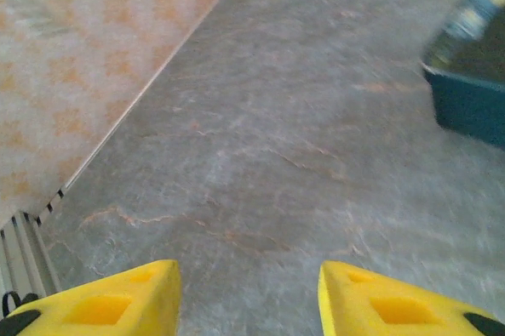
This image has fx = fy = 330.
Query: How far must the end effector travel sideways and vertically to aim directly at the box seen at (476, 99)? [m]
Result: right: 0.149 m; up: 0.009 m
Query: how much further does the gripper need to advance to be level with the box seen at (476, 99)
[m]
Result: about 0.141 m
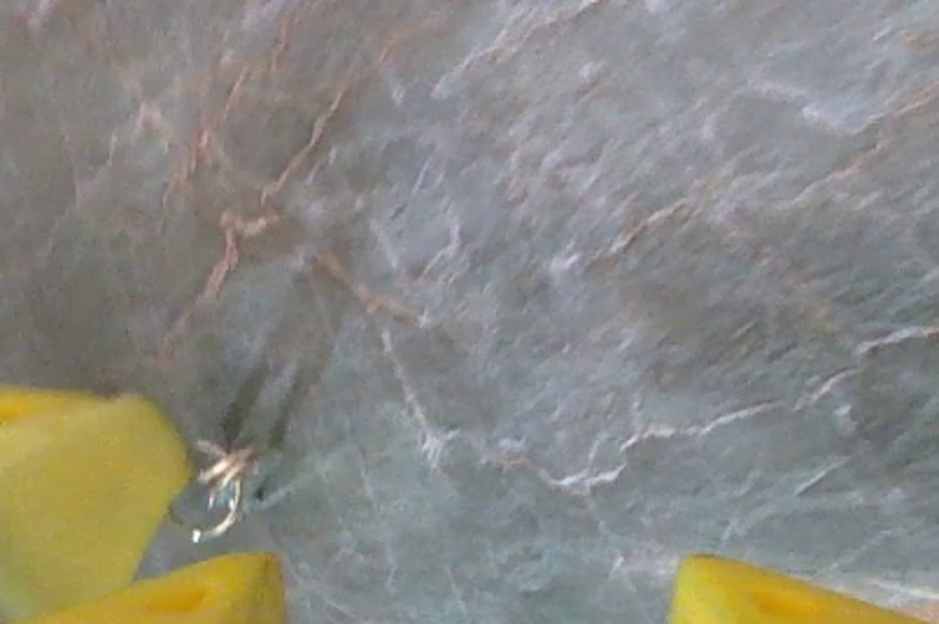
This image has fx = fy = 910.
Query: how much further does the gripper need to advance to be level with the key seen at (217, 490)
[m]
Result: about 0.071 m
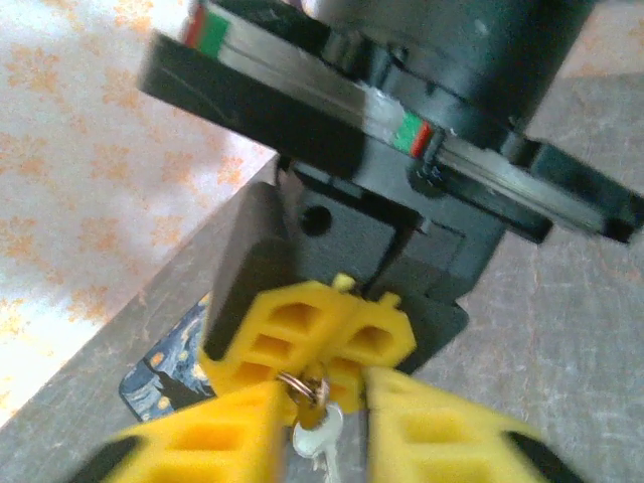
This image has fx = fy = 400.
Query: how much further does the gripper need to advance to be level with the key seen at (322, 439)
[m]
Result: about 0.005 m
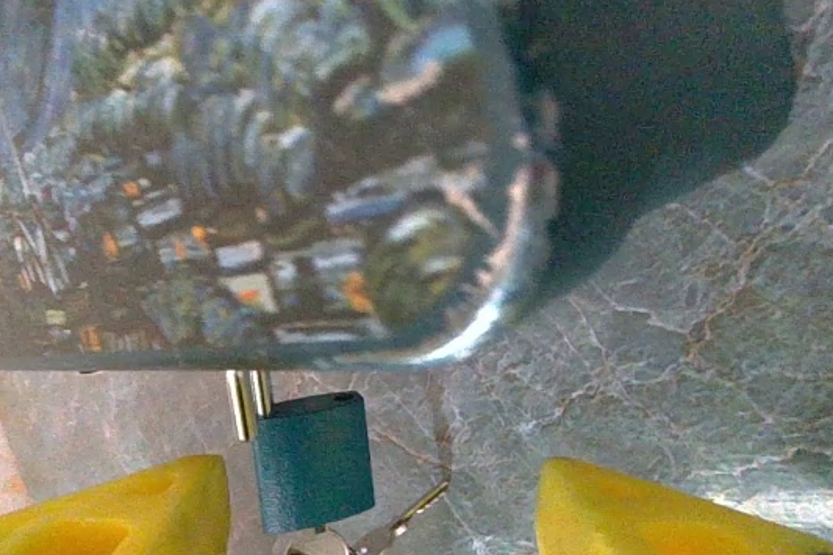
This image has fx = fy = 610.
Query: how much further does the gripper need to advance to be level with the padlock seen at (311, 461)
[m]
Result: about 0.023 m
